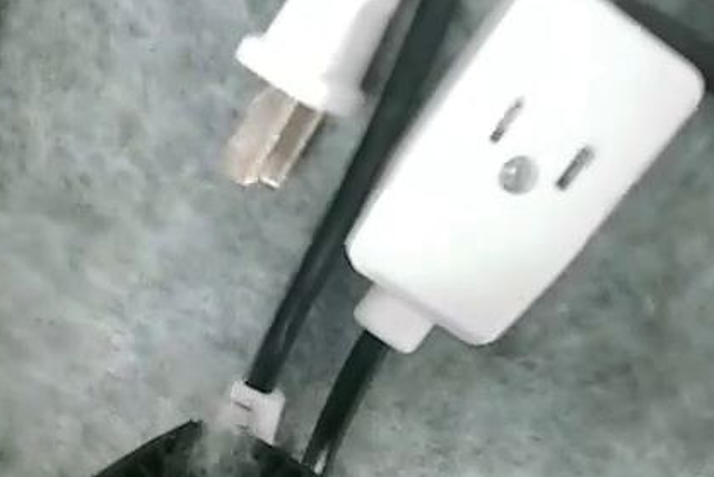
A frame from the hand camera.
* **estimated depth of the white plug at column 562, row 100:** 116 mm
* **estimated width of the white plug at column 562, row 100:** 32 mm
